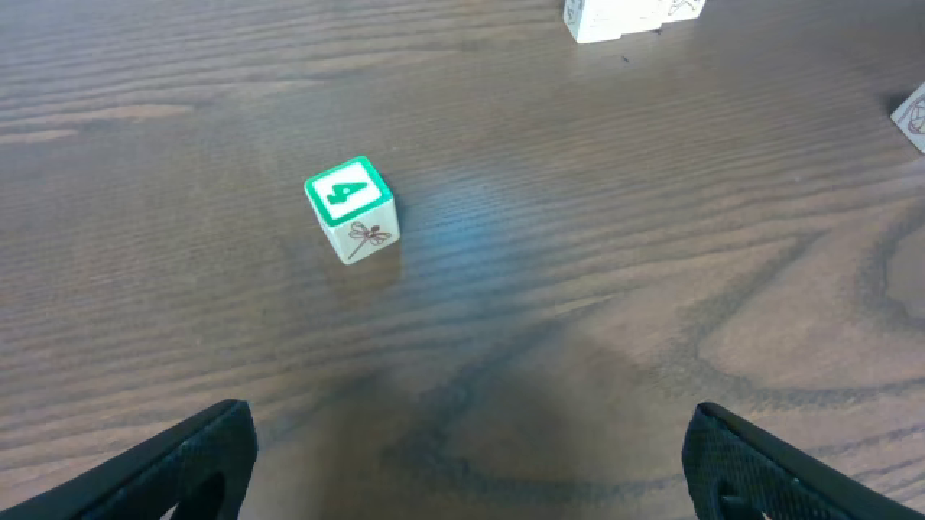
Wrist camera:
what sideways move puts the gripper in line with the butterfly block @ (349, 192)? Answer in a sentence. Lining my fingers up with the butterfly block @ (349, 192) takes a sideways move of 4.9 cm to the left.
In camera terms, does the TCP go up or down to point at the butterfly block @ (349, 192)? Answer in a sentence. In the wrist camera frame, the gripper points at the butterfly block @ (349, 192) by going up.
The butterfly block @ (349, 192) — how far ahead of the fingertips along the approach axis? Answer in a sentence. Projected onto the approach axis, the distance from the fingertips to the butterfly block @ (349, 192) comes to 11.8 cm.
